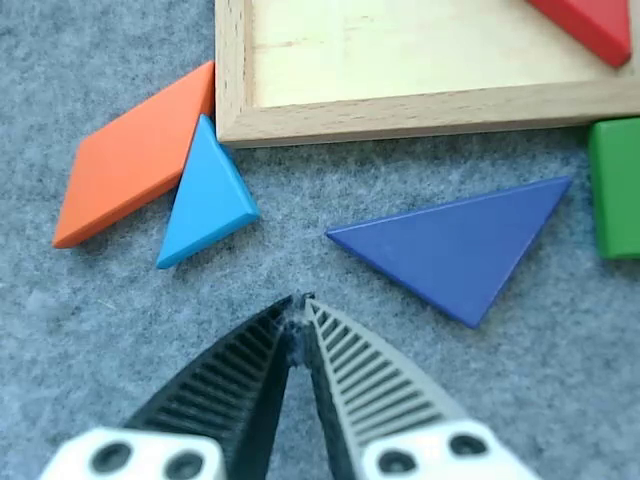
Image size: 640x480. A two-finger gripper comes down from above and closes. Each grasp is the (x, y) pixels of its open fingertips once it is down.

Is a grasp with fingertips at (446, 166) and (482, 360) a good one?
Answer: Yes

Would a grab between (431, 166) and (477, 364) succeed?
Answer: Yes

